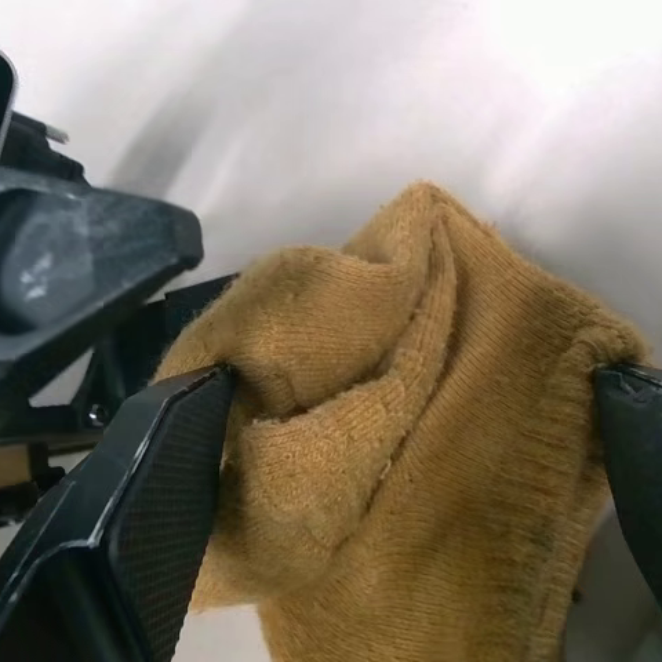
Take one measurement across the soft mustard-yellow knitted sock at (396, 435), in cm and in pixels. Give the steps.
True size ≈ 8.0 cm
Opposite edges: (162, 364), (602, 499)
Apparent size = sqrt((602 - 162)^2 + (499 - 364)^2) = 460 px
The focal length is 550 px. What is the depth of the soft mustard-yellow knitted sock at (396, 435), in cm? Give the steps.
Depth = focal length * true size / apparent size = 550 * 8.0 / 460 = 9.6 cm
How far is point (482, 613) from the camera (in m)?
0.089
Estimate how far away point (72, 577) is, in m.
0.056
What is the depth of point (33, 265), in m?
0.056
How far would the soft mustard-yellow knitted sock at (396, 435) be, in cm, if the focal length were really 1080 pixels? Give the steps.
Depth = focal length * true size / apparent size = 1080 * 8.0 / 460 = 18.8 cm
